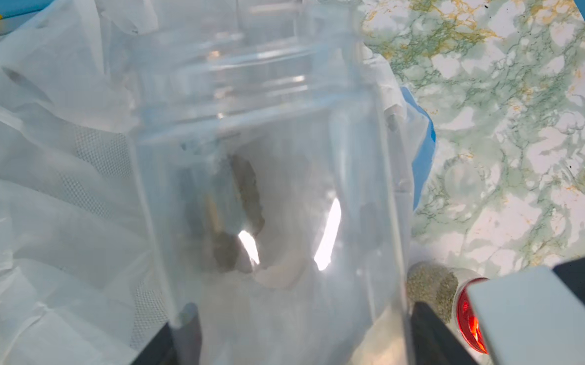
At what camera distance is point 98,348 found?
0.16 metres

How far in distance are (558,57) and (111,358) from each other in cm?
73.1

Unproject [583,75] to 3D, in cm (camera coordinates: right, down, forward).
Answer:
(51.3, -17.8, 55.9)

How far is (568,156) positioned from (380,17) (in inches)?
14.66

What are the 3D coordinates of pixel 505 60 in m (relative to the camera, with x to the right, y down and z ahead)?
(0.361, -0.194, 0.536)

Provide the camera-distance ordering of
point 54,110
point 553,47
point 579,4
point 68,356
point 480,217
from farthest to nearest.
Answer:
point 579,4
point 553,47
point 480,217
point 54,110
point 68,356

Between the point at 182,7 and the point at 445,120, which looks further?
the point at 445,120

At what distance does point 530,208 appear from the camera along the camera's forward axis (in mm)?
514

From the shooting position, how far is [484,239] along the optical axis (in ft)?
1.63

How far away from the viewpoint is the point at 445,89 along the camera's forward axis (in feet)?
1.68

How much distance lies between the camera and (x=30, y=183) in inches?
7.02

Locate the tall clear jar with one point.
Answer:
[267,172]

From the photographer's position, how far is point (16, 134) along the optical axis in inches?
6.65

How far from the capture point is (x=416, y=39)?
513 mm

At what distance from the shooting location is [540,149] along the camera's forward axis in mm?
529

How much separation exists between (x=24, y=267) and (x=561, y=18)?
803 millimetres

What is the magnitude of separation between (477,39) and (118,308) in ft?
1.98

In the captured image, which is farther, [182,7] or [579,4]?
[579,4]
